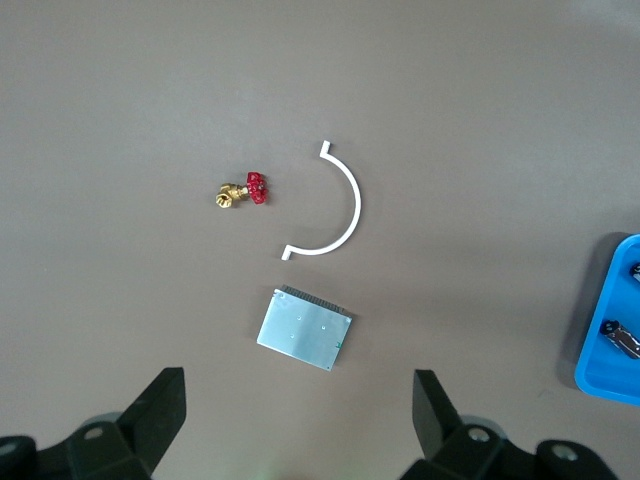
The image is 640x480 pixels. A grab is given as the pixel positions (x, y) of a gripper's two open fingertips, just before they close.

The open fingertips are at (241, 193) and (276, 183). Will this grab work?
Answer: Yes

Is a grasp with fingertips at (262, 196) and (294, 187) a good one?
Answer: No

